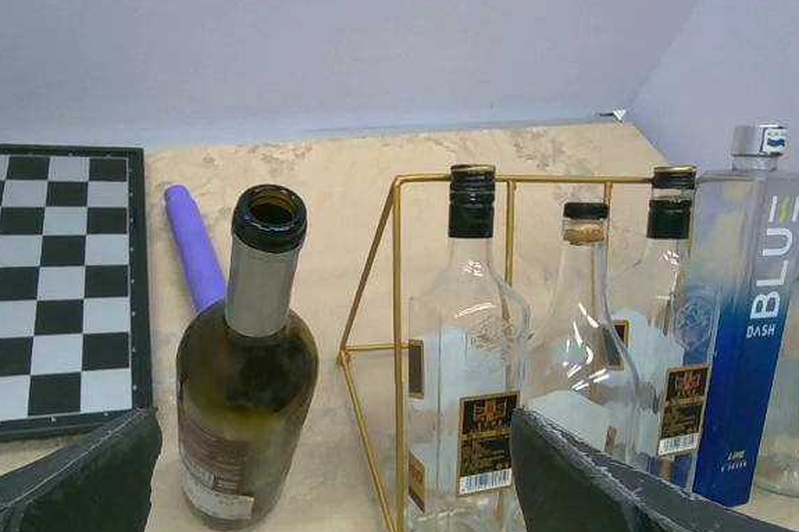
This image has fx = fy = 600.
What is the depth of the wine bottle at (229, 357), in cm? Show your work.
Actual size: about 7.0 cm
Edge pixels: (177, 357), (317, 357)
Apparent size = 317 - 177 = 140 px
Distance from the camera = focal length * actual size / apparent size = 600 * 7.0 / 140 = 30.0 cm
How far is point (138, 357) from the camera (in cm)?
47.4
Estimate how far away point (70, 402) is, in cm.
44.0
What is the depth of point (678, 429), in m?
0.451
